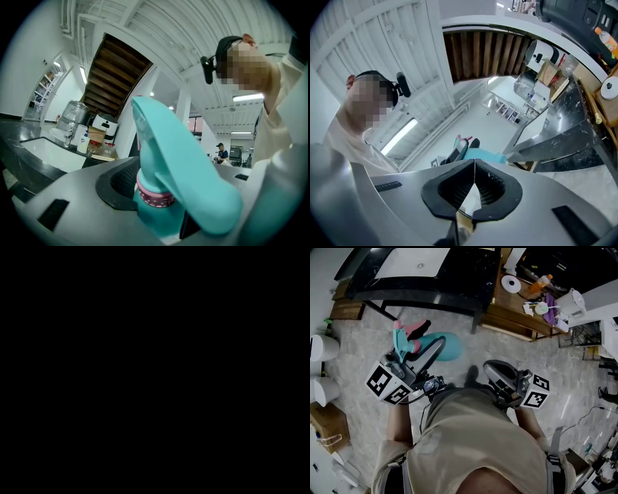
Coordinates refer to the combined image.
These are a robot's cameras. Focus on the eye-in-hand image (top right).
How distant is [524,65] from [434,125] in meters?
3.604

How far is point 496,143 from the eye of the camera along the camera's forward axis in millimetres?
2559

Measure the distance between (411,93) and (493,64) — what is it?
2.156m

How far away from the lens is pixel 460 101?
8.547 ft

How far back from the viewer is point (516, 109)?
2599 millimetres

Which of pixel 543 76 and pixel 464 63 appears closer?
pixel 543 76

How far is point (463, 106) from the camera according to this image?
2.872 m

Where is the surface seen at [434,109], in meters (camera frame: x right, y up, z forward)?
(-0.862, 0.405, 2.387)

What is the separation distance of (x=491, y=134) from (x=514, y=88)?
1.655 m

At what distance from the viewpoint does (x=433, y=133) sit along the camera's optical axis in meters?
2.590

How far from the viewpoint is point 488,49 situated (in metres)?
1.440

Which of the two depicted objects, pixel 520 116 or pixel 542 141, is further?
pixel 520 116

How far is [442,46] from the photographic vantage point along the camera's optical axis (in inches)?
45.36

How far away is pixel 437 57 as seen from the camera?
49.10 inches

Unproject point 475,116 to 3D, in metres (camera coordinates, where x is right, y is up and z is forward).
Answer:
(0.436, 0.239, 3.107)

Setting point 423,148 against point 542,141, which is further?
point 423,148

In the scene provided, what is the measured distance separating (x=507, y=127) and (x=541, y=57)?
95.31 inches
